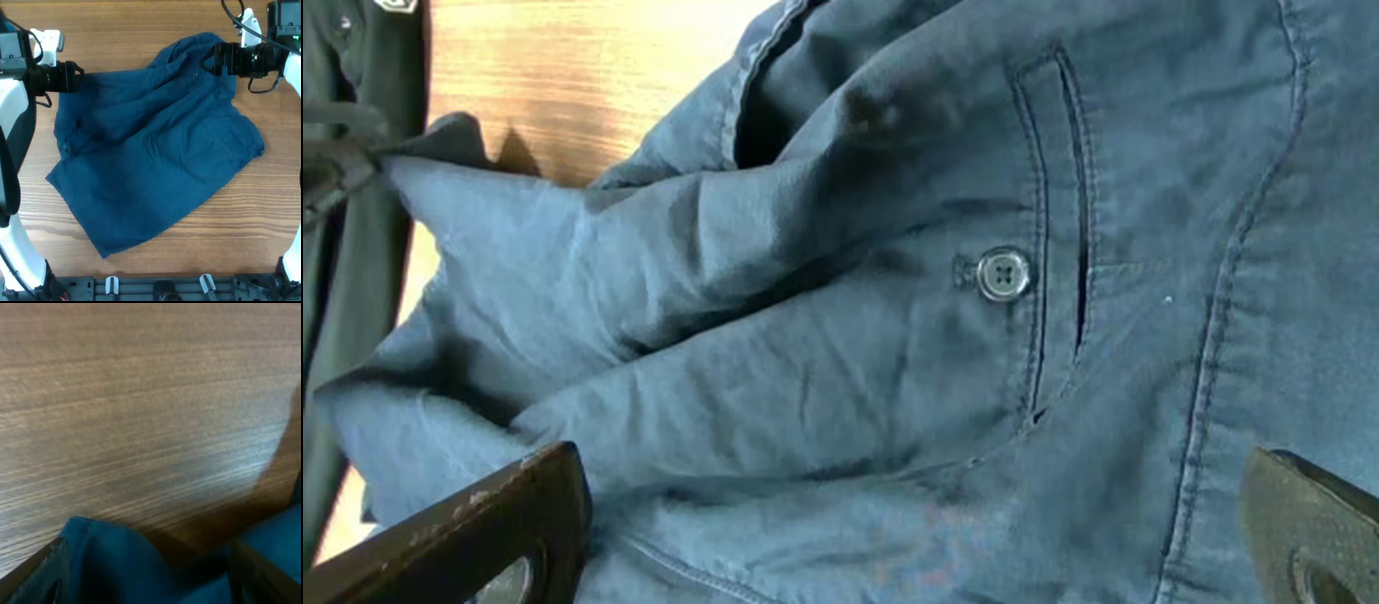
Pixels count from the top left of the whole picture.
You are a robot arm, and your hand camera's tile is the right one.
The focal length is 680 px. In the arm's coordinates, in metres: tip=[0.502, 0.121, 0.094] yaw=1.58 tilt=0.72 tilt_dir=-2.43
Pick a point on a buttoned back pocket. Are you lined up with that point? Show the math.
Buttoned back pocket: pixel (1002, 274)
Where the gripper would land if it went straight down: (1110, 395)
Offset right in the picture ≈ -0.033 m
Offset up in the picture ≈ 0.032 m
Picture right, in the arm's axes = (cos(yaw), sin(yaw)) = (cos(1.58), sin(1.58)) = (-0.009, 1.000)
Picture up, in the arm's axes = (-sin(yaw), cos(yaw)) = (-1.000, -0.009)
Move = offset right × picture right + offset up × picture up = -0.033 × (-0.009, 1.000) + 0.032 × (-1.000, -0.009) = (-0.032, -0.033) m
New position = tip + move = (0.502, 0.121) + (-0.032, -0.033) = (0.470, 0.088) m
Distance to move = √((-0.032)² + (-0.033)²) = 0.046 m
Lined up (within 0.02 m)? 0.046 ≥ 0.02, so no
